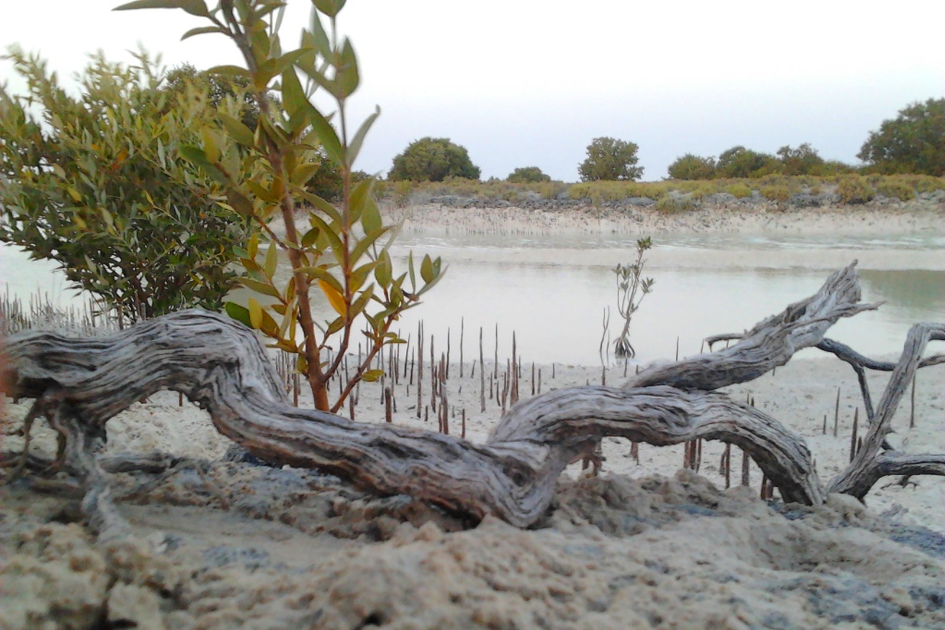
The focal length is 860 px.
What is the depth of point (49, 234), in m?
1.52
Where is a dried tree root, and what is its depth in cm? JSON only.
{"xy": [423, 454], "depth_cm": 94.8}
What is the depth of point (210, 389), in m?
0.97
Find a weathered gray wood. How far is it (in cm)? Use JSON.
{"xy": [765, 340], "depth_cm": 117.7}
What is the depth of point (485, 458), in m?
0.96
